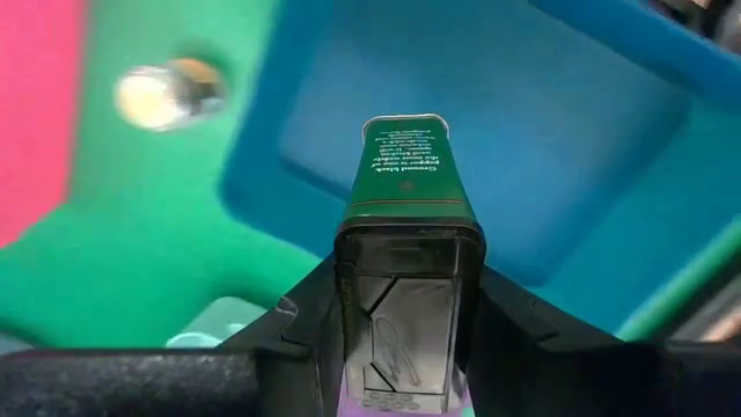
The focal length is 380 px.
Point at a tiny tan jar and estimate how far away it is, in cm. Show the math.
Location: (168, 94)
Opposite edges: (163, 63), (177, 128)
Size in pixels = √((177 − 163)² + (128 − 63)²) = 66 px
Physical size ≈ 3.8 cm
Depth = focal length × physical size / size in pixels = 380 × 3.8 / 66 = 21.9 cm
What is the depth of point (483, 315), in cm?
7.7
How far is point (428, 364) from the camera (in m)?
0.088
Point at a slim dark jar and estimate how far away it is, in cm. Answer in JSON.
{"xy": [404, 184], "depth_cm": 9.3}
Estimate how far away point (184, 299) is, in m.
0.343
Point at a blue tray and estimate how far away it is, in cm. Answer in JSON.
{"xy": [556, 174], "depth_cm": 25.9}
